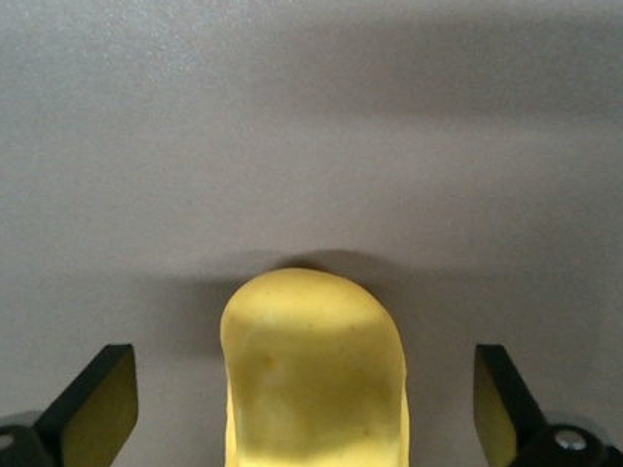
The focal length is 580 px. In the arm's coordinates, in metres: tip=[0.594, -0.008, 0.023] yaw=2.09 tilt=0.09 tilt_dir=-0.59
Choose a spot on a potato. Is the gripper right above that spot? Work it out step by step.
Potato: at (315, 397)
Where the gripper would land: (305, 383)
Error right in the image ≈ 0.004 m
Error up in the image ≈ 0.003 m
Image right, in the arm's axes = (cos(yaw), sin(yaw)) = (cos(2.09), sin(2.09)) = (-0.496, 0.868)
Image up, in the arm's axes = (-sin(yaw), cos(yaw)) = (-0.868, -0.496)
Move = error right · image right + error up · image up = 0.004 · (-0.496, 0.868) + 0.003 · (-0.868, -0.496) = (-0.005, 0.002) m
Target = tip + move = (0.594, -0.008) + (-0.005, 0.002) = (0.589, -0.006) m
Length of the move = √((-0.005)² + 0.002²) = 0.005 m
Lined up (within 0.02 m)? 0.005 < 0.02, so yes
